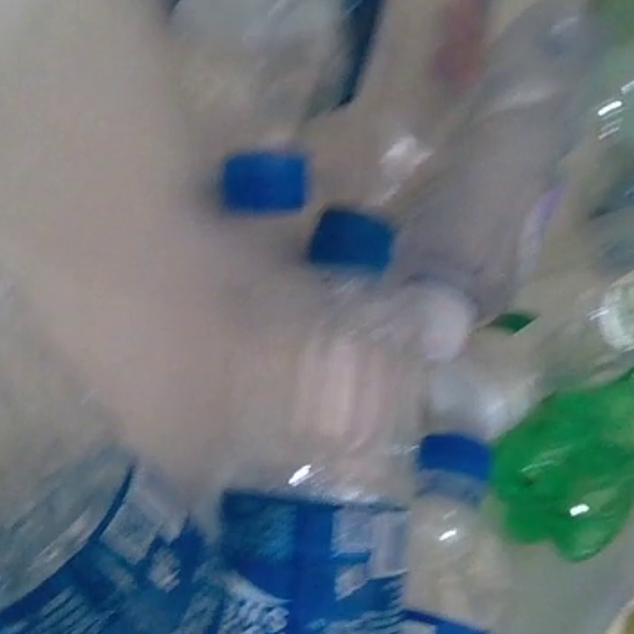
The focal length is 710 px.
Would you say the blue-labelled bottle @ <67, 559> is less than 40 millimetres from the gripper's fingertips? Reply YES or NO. NO
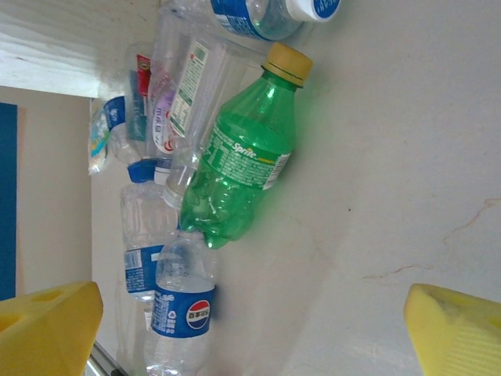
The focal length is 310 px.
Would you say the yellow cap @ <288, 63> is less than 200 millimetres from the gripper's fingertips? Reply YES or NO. YES
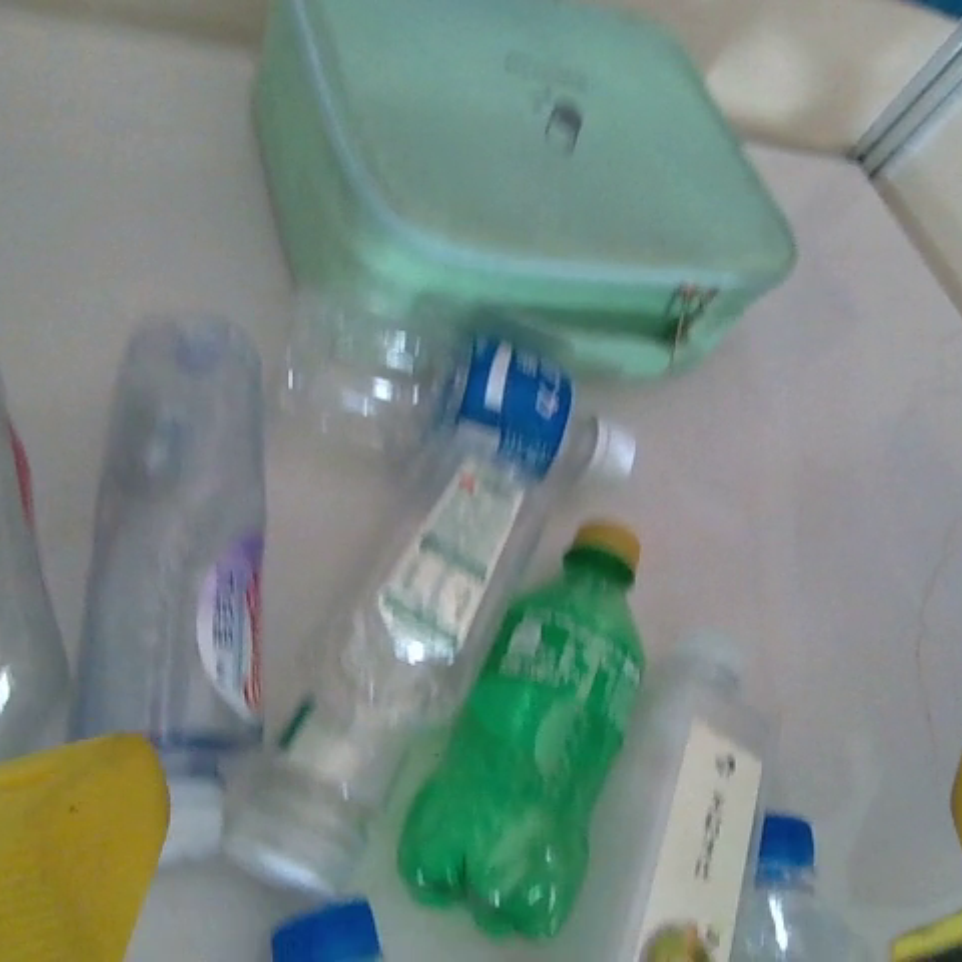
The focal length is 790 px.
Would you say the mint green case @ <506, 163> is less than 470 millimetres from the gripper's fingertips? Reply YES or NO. YES
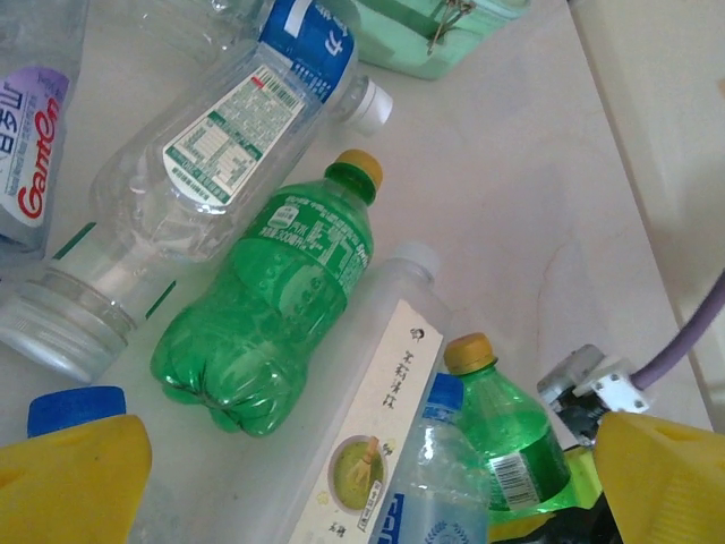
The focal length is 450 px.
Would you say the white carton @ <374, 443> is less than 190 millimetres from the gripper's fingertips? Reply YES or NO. YES
